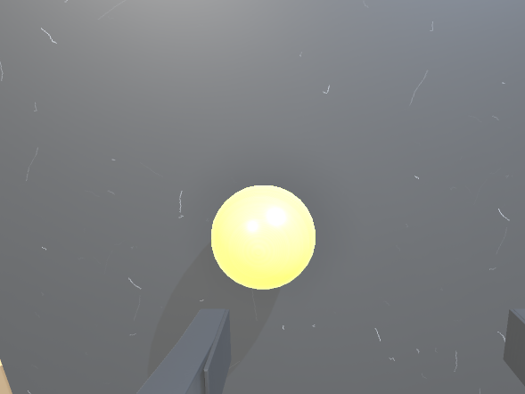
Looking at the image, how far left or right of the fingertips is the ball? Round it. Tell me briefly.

About 2 in left, I think.

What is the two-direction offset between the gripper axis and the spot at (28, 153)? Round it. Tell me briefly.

Shift 8 in left and 2 in up.

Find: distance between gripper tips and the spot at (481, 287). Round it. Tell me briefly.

About 7 in from the spot at (481, 287).

